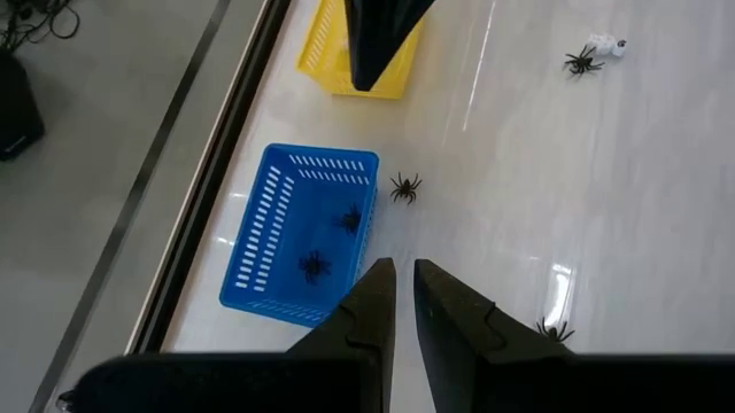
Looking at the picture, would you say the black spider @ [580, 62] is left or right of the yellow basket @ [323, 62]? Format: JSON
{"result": "right"}
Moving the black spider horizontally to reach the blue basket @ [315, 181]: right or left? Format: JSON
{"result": "left"}
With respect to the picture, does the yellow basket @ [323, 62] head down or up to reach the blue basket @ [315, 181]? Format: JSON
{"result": "down"}
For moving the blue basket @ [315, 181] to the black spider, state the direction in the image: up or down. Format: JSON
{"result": "up"}
